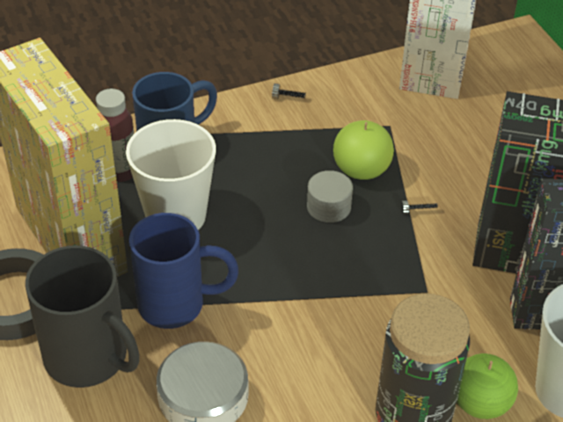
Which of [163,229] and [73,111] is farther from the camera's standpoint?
[163,229]

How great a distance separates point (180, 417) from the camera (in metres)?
1.01

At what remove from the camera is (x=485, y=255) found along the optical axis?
115.7 cm

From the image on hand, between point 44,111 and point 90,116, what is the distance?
43 millimetres

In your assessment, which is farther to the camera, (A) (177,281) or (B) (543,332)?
(A) (177,281)

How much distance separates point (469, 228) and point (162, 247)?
1.111ft

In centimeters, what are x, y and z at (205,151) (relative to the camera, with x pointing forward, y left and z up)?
(117.2, 8.0, 6.3)

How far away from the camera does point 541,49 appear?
1.43 m

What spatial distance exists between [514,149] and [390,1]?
1954mm

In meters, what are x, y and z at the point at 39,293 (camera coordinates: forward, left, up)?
(1.042, 0.227, -0.077)

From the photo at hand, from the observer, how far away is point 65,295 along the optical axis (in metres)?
1.08

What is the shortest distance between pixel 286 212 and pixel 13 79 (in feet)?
1.10

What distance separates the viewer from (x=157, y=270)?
1.04 meters

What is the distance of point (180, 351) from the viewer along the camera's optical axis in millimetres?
1049

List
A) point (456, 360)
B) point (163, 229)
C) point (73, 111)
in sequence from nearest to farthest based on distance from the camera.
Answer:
point (456, 360) → point (73, 111) → point (163, 229)

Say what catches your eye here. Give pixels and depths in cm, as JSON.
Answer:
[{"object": "bolt", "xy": [285, 92], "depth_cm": 134.3}, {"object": "box", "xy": [517, 177], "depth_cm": 107.0}]

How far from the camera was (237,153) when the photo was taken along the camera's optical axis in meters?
1.28

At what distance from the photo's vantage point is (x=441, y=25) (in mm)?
1286
